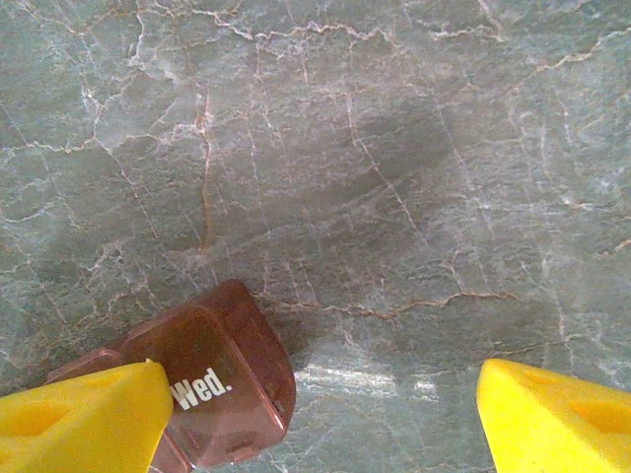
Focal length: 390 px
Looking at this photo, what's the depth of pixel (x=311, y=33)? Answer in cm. 9.1 centimetres
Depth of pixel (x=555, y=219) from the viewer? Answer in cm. 9.1 centimetres
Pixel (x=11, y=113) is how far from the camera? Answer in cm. 10.9 centimetres
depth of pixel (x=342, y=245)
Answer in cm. 10.1 centimetres
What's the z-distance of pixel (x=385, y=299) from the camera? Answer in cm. 10.2 centimetres
